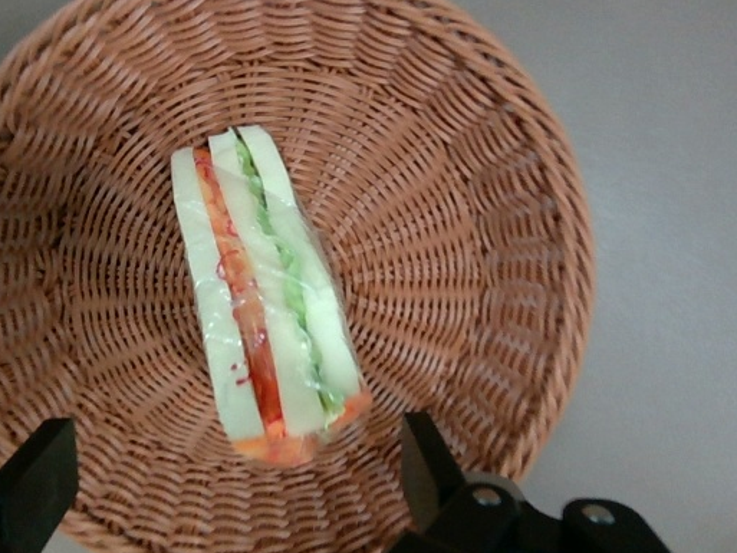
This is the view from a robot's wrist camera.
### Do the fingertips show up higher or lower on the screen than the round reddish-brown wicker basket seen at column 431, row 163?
Lower.

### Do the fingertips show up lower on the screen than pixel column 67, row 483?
No.

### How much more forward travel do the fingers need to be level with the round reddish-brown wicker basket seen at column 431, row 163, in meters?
About 0.129 m.

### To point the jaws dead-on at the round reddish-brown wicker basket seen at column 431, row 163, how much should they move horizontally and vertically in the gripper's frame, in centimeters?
Right by 7.1 cm and up by 6.8 cm.

